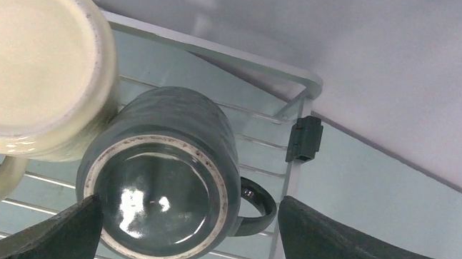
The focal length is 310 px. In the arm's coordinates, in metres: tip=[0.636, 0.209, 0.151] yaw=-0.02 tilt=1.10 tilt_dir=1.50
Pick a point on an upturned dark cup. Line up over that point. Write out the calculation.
Upturned dark cup: at (162, 187)
Going straight down, the gripper lands at: (189, 200)
Error right in the image ≈ -0.013 m
Error up in the image ≈ 0.005 m
Image right, in the arm's axes = (cos(yaw), sin(yaw)) = (cos(-0.02), sin(-0.02)) = (1.000, -0.020)
Image up, in the arm's axes = (-sin(yaw), cos(yaw)) = (0.020, 1.000)
Move = error right × image right + error up × image up = -0.013 × (1.000, -0.020) + 0.005 × (0.020, 1.000) = (-0.013, 0.005) m
Target = tip + move = (0.636, 0.209) + (-0.013, 0.005) = (0.623, 0.214) m
Length of the move = √((-0.013)² + 0.005²) = 0.014 m
Lined up before the move (within 0.02 m)? 0.014 < 0.02, so yes
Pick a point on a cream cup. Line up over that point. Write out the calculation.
Cream cup: at (12, 73)
Going straight down, the gripper lands at: (189, 200)
Error right in the image ≈ -0.091 m
Error up in the image ≈ 0.064 m
Image right, in the arm's axes = (cos(yaw), sin(yaw)) = (cos(-0.02), sin(-0.02)) = (1.000, -0.020)
Image up, in the arm's axes = (-sin(yaw), cos(yaw)) = (0.020, 1.000)
Move = error right × image right + error up × image up = -0.091 × (1.000, -0.020) + 0.064 × (0.020, 1.000) = (-0.090, 0.066) m
Target = tip + move = (0.636, 0.209) + (-0.090, 0.066) = (0.546, 0.275) m
Length of the move = √((-0.090)² + 0.066²) = 0.112 m
Lined up before the move (within 0.02 m)? 0.112 ≥ 0.02, so no
